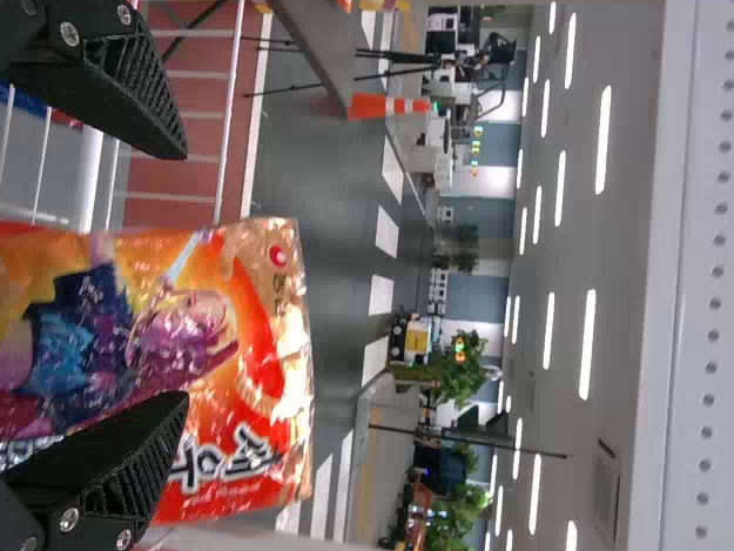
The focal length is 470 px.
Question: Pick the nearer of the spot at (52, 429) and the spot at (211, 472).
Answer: The spot at (52, 429).

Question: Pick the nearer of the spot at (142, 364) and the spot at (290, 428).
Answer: The spot at (142, 364).

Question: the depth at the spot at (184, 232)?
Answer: Roughly 9.3 in.

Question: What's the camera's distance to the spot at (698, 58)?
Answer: Roughly 9.2 in.

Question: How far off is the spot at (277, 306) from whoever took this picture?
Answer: Roughly 10.4 in.

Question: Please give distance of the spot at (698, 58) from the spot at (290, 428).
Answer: Roughly 11.5 in.

